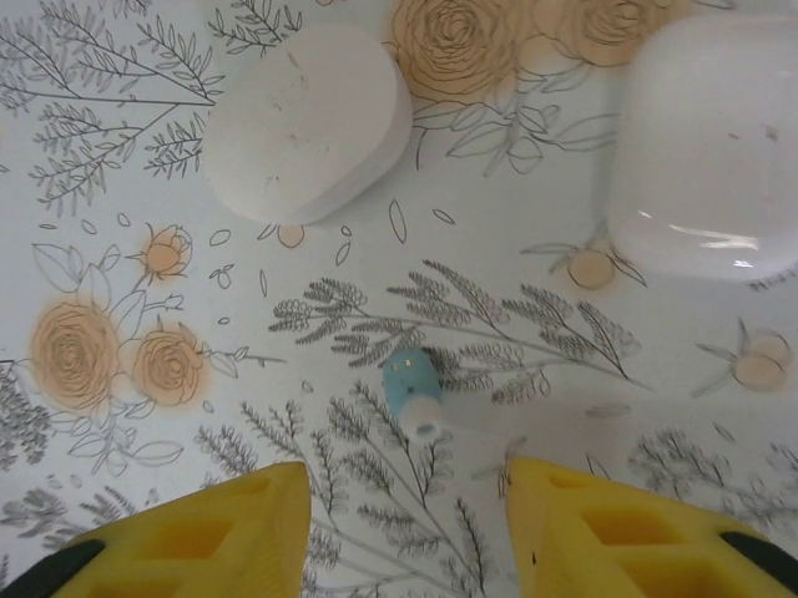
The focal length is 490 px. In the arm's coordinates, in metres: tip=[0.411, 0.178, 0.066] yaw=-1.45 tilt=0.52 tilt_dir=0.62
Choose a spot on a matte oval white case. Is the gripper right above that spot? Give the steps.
Matte oval white case: at (306, 118)
Where the gripper would land: (441, 437)
Error right in the picture: about -0.031 m
Error up in the picture: about 0.081 m
Picture right, in the arm's axes = (cos(yaw), sin(yaw)) = (cos(-1.45), sin(-1.45)) = (0.121, -0.993)
Picture up, in the arm's axes = (-sin(yaw), cos(yaw)) = (0.993, 0.121)
Move = error right * picture right + error up * picture up = -0.031 * (0.121, -0.993) + 0.081 * (0.993, 0.121) = (0.077, 0.041) m
Goal = tip + move = (0.411, 0.178) + (0.077, 0.041) = (0.488, 0.219) m
Distance to move = sqrt(0.077^2 + 0.041^2) = 0.087 m
Lined up (within 0.02 m)? 0.087 >= 0.02, so no
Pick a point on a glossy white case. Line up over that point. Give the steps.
Glossy white case: at (705, 143)
Where the gripper would land: (441, 437)
Error right in the picture: about 0.061 m
Error up in the picture: about 0.068 m
Picture right, in the arm's axes = (cos(yaw), sin(yaw)) = (cos(-1.45), sin(-1.45)) = (0.121, -0.993)
Picture up, in the arm's axes = (-sin(yaw), cos(yaw)) = (0.993, 0.121)
Move = error right * picture right + error up * picture up = 0.061 * (0.121, -0.993) + 0.068 * (0.993, 0.121) = (0.075, -0.052) m
Goal = tip + move = (0.411, 0.178) + (0.075, -0.052) = (0.486, 0.126) m
Distance to move = sqrt(0.075^2 + (-0.052)^2) = 0.091 m
Lined up before the move (within 0.02 m)? 0.091 >= 0.02, so no
